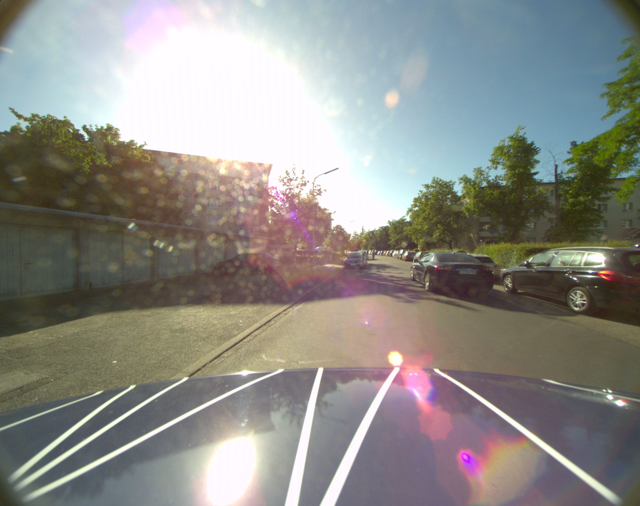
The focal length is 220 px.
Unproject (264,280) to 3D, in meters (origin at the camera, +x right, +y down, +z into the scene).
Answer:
(-3.13, 1.35, 12.34)

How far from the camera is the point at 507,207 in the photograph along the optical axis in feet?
109

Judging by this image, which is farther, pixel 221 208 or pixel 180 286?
pixel 221 208

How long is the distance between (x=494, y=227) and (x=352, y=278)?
33.0 meters

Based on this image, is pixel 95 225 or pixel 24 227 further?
pixel 95 225

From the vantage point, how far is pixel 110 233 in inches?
359

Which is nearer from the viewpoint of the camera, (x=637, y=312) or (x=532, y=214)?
(x=637, y=312)

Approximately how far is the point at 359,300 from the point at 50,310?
9.04 meters

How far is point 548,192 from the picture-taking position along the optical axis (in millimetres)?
33961

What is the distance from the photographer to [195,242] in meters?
13.6

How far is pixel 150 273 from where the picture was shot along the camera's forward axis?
10894 millimetres

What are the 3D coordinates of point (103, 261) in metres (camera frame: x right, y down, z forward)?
(-8.69, 0.24, 8.97)

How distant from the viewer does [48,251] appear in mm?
7438

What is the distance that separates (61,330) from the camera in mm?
4791

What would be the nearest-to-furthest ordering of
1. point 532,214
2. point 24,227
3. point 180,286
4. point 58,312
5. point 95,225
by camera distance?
point 58,312, point 24,227, point 95,225, point 180,286, point 532,214

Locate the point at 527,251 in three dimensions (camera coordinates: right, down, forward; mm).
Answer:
(13104, -254, 14294)

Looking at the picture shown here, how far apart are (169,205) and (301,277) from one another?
1227 inches

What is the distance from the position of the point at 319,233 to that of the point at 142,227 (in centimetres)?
2797

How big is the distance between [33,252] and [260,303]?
7.30 meters

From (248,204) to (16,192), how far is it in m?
26.2

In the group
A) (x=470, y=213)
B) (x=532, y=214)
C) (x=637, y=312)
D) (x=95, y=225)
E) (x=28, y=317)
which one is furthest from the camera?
(x=470, y=213)

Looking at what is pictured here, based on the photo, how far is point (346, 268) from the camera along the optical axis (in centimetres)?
1976

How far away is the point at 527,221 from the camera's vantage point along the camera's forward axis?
33.1 meters
